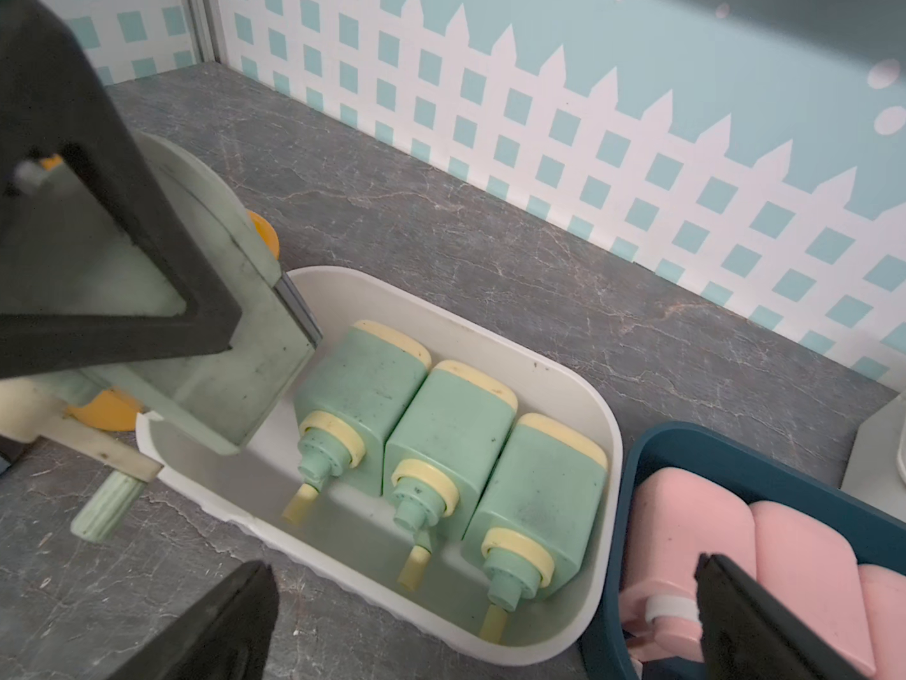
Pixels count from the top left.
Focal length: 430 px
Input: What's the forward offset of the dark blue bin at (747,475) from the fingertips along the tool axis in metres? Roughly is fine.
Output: around 0.15 m
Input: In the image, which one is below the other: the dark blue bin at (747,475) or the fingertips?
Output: the fingertips
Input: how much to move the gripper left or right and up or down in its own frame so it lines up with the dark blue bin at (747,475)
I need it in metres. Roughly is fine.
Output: right by 0.17 m, down by 0.10 m
